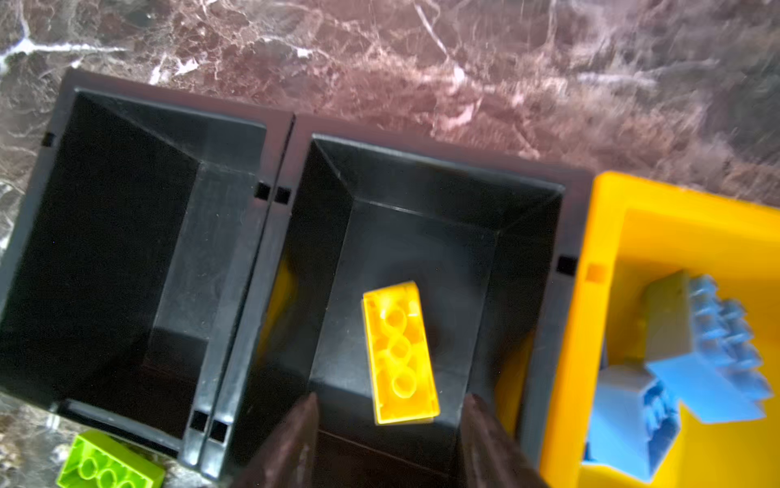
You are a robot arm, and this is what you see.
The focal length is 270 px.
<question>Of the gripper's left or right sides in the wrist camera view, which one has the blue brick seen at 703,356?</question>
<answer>right</answer>
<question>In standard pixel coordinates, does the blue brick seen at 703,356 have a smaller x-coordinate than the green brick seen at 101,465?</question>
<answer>no</answer>
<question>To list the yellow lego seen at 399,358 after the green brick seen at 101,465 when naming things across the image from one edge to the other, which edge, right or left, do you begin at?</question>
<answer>left</answer>
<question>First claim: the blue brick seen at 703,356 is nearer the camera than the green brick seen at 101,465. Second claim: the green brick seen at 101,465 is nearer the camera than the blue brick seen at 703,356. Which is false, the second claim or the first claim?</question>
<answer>the second claim</answer>
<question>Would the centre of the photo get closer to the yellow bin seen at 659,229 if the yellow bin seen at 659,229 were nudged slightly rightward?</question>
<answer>no</answer>
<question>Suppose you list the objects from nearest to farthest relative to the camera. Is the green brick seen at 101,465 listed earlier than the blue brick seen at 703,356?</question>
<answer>no</answer>
